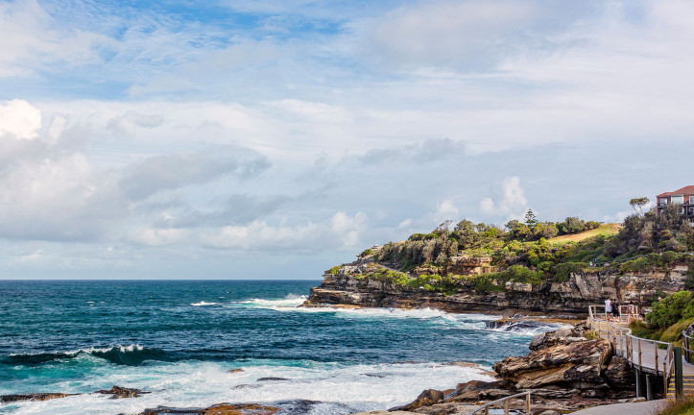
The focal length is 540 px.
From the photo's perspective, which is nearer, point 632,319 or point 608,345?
point 608,345

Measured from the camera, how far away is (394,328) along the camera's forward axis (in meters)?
59.9

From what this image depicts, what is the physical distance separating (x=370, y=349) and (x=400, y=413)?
99.5 feet

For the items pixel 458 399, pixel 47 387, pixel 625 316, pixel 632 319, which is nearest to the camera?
pixel 458 399

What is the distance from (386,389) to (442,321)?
40266mm

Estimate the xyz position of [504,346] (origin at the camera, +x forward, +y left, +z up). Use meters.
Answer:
(46.36, -12.92, -11.57)

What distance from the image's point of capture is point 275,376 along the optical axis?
31.8 meters

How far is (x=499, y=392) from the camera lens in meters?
22.2

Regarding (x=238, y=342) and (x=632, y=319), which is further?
(x=238, y=342)

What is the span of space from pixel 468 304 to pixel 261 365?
4624 cm

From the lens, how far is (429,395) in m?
23.2

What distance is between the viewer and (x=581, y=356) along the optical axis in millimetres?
24070

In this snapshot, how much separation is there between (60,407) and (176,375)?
9181 millimetres

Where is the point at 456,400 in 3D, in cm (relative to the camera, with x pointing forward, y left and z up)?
(2219, -433, -775)

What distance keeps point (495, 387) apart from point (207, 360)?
22040mm

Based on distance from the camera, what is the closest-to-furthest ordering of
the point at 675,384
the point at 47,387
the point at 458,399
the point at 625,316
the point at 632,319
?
1. the point at 675,384
2. the point at 458,399
3. the point at 47,387
4. the point at 632,319
5. the point at 625,316

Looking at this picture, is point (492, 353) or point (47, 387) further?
point (492, 353)

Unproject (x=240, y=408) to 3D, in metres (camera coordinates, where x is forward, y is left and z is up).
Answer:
(22.81, 4.59, -8.63)

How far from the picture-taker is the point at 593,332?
28225 mm

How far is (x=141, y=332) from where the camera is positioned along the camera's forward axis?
182 ft

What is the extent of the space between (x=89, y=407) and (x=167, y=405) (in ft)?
11.5

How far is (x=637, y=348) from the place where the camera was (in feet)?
77.6

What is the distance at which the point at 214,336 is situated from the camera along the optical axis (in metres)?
52.7
